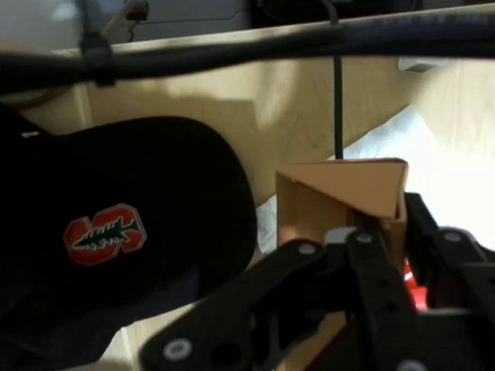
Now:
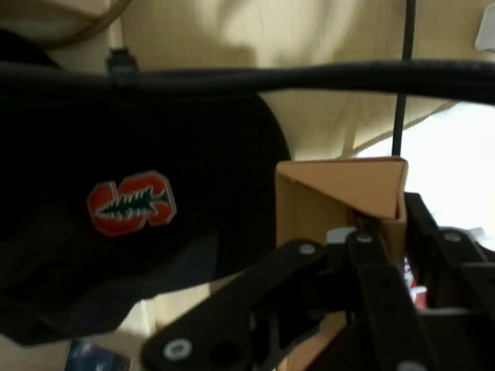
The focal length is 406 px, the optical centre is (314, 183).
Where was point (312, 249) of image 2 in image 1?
on the gripper
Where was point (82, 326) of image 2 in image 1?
[65, 355]
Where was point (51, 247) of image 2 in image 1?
[33, 281]
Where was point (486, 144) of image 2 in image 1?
[421, 152]
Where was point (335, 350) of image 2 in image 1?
on the gripper
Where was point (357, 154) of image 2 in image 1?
hidden
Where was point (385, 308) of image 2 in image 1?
on the gripper
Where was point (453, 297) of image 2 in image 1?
on the gripper
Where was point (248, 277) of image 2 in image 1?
on the gripper
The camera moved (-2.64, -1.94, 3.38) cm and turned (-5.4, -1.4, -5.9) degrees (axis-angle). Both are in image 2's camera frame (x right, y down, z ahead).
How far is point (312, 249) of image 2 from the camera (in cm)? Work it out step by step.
In image 1: it moves with the camera, so can't triangulate
Depth ≈ 12.2 cm
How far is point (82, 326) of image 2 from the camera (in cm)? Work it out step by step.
In image 1: (65, 355)
Lens distortion: small
With the camera's turn undone = (65, 355) rotated by (5.4, 1.4, 5.9) degrees = (72, 285)
Parallax in y = 285 - 326 = -41 px
Pixels from centre = 285 - 183 = 102 px
Depth = (focal length · move down - pixels from centre · move ahead) / parallax = (406 · (-1.94) - 102 · 3.38) / (-41) = (-787.64 - 344.76) / (-41) = -1132.4 / (-41) = 27.6 cm
